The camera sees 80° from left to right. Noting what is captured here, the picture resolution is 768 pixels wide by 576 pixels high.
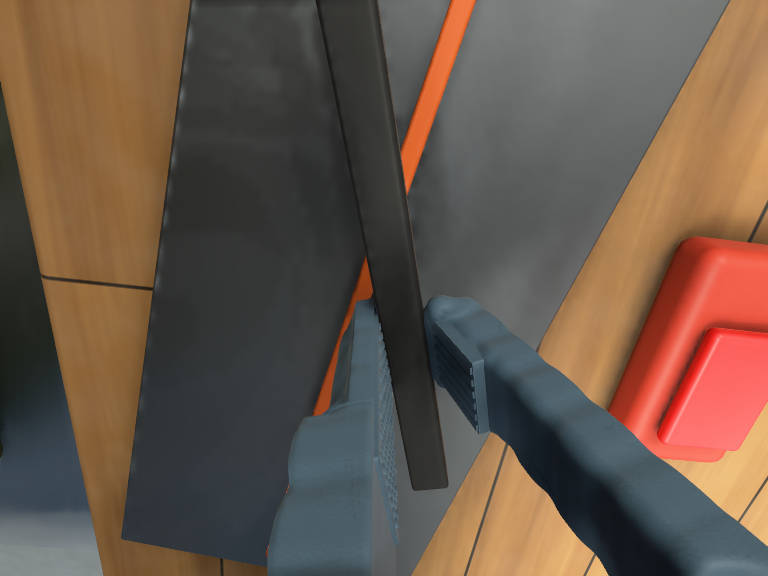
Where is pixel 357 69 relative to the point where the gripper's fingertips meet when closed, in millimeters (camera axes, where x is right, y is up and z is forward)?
(-9, 87, -62)

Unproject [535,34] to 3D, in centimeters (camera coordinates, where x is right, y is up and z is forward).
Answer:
(6.6, 11.1, 20.0)

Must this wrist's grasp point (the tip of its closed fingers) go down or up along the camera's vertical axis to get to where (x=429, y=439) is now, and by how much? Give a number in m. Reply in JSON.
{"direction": "down", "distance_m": 0.049}

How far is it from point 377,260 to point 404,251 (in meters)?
0.011

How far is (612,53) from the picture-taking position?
0.204 metres

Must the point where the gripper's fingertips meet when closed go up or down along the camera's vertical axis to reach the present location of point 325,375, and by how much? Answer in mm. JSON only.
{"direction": "down", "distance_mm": 32}

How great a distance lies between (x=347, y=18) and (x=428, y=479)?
19.1 centimetres

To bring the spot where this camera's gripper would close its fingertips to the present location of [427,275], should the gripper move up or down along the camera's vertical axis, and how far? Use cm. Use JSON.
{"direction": "up", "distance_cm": 2.6}

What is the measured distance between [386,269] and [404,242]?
13mm

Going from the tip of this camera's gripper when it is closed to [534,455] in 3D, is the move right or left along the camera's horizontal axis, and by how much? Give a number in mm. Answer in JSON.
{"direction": "right", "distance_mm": 42}

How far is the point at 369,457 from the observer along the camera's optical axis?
11.2 cm

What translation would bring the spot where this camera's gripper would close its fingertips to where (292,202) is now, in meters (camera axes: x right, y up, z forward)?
(-0.047, 0.063, 0.028)

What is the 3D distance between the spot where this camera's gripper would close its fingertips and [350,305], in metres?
0.052

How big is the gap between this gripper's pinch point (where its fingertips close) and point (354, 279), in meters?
0.055

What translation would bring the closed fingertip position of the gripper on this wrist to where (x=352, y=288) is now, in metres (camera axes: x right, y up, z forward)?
(-0.018, 0.019, 0.049)

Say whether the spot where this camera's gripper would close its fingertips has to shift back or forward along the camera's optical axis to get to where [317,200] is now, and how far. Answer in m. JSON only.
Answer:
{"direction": "forward", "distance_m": 0.027}

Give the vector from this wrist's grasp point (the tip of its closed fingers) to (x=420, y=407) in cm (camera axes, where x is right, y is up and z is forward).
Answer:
(1.5, -3.2, -0.5)

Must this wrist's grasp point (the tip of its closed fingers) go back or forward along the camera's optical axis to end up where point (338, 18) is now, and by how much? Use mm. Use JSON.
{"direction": "back", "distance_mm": 67}

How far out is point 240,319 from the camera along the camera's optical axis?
0.259 metres

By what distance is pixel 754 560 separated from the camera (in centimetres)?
8.0
